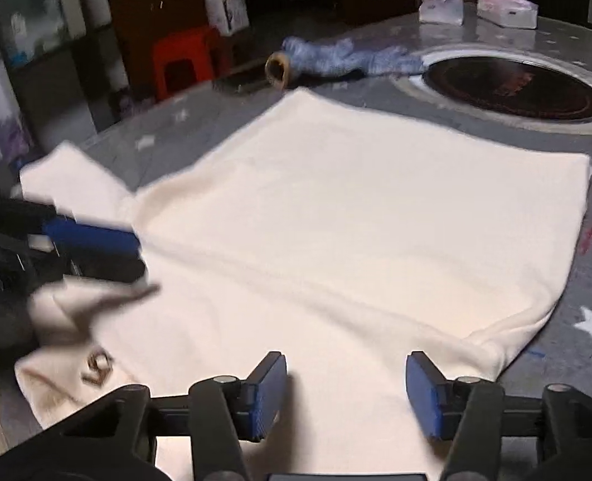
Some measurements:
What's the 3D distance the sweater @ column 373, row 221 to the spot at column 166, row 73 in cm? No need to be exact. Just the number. 197
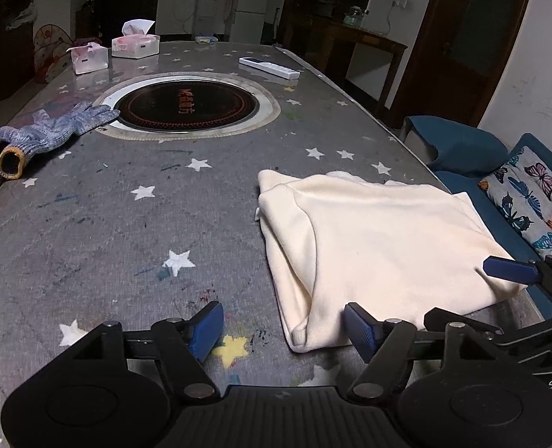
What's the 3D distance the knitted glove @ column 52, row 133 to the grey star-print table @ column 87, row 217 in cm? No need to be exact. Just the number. 17
